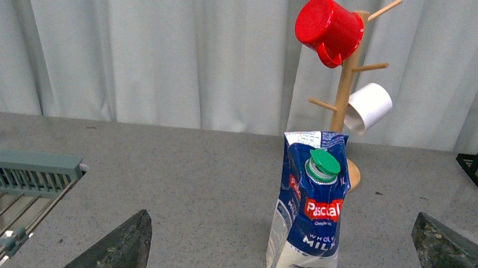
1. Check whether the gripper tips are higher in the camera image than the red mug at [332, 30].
No.
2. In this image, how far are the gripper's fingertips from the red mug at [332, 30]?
37 centimetres.
